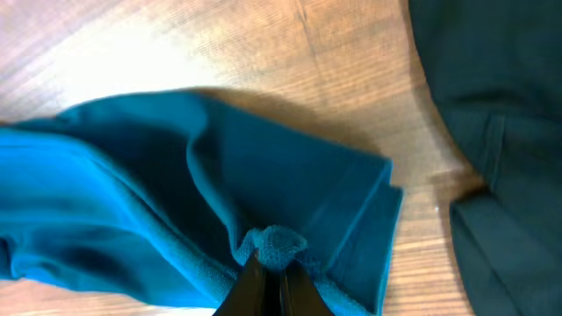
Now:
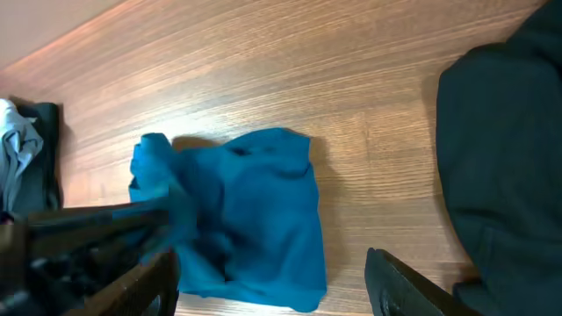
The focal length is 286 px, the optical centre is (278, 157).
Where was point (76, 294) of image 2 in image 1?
out of view
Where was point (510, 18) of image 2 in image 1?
out of view
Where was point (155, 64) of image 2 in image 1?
out of view
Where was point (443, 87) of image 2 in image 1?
out of view
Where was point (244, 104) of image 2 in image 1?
[119, 14]
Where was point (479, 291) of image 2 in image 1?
[486, 204]
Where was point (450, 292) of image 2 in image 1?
[447, 210]
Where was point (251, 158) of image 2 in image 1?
moved
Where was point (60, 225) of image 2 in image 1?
moved
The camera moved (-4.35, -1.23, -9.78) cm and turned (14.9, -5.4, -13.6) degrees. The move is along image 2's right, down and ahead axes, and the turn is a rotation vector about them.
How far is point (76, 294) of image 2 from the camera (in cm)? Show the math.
Match in image 1: out of view, so can't triangulate
Depth ≈ 17.1 cm
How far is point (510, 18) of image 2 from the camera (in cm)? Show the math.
Match in image 1: out of view, so can't triangulate
Depth ≈ 26.9 cm
